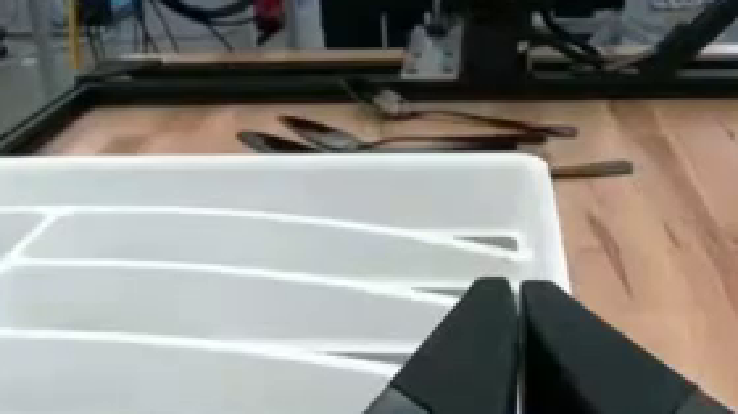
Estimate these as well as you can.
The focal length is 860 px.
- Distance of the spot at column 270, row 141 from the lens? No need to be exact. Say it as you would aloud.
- six hundred sixty-four millimetres
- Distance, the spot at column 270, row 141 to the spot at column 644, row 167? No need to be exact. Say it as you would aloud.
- two hundred eighty millimetres
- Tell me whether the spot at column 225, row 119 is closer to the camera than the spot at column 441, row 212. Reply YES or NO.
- NO
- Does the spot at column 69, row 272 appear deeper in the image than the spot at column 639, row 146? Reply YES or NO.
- NO
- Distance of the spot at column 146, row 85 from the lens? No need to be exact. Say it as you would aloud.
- eight hundred one millimetres
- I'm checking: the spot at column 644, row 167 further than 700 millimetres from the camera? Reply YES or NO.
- NO
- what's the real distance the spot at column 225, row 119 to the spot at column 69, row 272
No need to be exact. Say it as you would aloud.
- three hundred thirty-eight millimetres
